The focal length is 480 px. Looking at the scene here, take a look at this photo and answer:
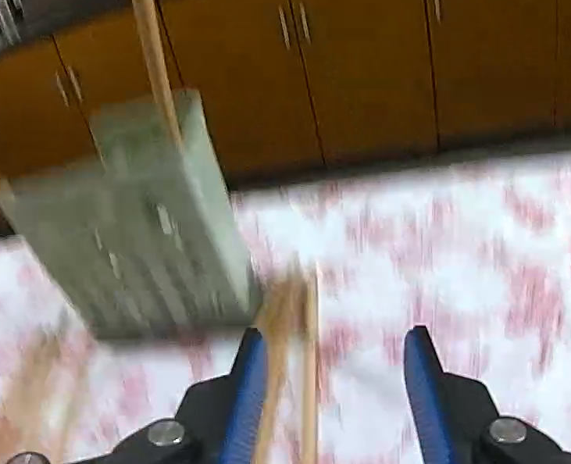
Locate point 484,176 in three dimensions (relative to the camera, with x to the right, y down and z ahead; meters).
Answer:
(0.174, -0.049, 0.395)

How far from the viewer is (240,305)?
0.997 feet

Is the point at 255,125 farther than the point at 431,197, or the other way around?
the point at 255,125

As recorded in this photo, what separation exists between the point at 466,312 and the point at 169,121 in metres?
0.211

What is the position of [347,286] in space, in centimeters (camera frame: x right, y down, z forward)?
(4.3, 3.8, 33.2)

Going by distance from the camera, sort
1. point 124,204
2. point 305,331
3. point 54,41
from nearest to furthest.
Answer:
point 124,204, point 305,331, point 54,41

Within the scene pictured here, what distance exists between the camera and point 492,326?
0.899 ft

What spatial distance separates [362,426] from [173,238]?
0.483 feet

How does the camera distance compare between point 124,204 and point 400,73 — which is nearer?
point 124,204

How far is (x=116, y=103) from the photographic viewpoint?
1.458 meters

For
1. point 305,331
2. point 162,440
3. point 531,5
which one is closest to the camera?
point 162,440

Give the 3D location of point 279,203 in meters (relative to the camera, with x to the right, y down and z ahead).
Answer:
(-0.006, -0.025, 0.426)

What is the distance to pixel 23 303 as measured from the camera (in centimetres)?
40.0

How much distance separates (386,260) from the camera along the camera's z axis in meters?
0.342

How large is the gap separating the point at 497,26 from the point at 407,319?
126.2cm

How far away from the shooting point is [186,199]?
245 mm

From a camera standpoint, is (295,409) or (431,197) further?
(431,197)

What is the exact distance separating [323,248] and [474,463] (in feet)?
0.982

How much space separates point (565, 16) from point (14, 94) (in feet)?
5.975

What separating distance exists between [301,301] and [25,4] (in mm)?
2054

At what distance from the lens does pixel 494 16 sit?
1.205 metres

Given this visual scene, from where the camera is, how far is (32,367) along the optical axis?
33.5cm

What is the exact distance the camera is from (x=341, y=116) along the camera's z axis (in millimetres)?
1461
